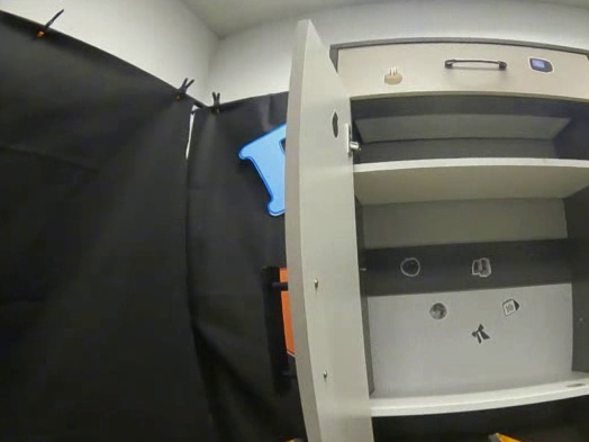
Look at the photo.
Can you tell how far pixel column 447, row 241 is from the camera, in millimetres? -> around 702 millimetres
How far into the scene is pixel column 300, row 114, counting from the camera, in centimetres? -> around 33.1 centimetres
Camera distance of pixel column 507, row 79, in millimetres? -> around 554 millimetres
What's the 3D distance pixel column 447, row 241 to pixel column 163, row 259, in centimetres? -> around 75.0 centimetres
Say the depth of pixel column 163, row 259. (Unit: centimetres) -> around 97.5 centimetres
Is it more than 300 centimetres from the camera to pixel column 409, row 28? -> no
